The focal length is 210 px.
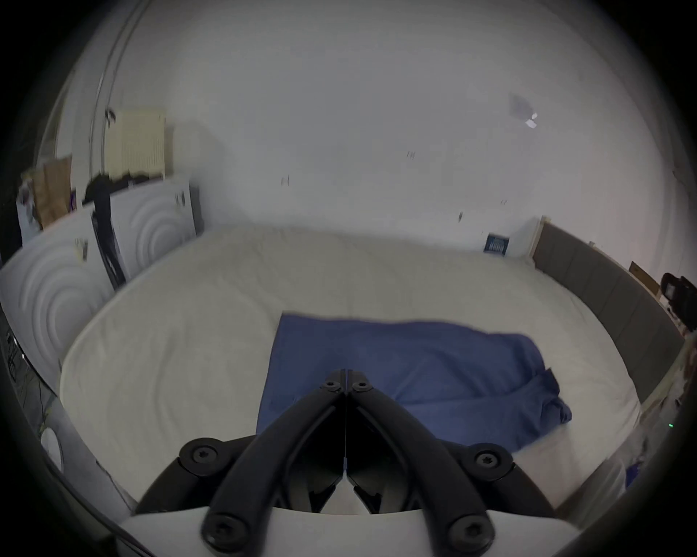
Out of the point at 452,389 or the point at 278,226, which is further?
the point at 278,226

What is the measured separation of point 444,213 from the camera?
1.02m

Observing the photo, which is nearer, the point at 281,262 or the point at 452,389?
the point at 452,389

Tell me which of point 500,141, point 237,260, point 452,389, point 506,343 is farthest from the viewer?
point 500,141

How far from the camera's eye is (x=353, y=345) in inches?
16.22

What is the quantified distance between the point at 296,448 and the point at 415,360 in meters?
0.39

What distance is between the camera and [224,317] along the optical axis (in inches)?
16.92

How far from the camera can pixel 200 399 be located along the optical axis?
10.08 inches

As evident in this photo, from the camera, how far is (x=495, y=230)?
103.2 cm

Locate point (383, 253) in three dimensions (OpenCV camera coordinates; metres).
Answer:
(0.145, -0.111, 0.854)

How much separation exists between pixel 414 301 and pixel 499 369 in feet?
0.98

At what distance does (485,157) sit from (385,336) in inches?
43.52

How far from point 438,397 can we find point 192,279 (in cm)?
73.5

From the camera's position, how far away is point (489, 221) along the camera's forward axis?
101.0cm

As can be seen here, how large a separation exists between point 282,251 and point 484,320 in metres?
0.74

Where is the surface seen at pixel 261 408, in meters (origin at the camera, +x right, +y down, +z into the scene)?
(-0.141, 0.207, 0.272)

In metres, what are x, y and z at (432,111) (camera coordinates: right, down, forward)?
(0.421, -0.848, 0.759)

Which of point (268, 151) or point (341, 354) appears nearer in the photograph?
point (341, 354)

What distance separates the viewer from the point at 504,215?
0.98 m

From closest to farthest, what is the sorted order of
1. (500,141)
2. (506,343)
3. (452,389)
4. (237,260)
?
(452,389), (506,343), (237,260), (500,141)

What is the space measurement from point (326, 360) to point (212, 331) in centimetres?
26.3

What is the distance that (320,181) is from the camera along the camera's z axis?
99.4 cm

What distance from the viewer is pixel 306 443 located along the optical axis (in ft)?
0.18
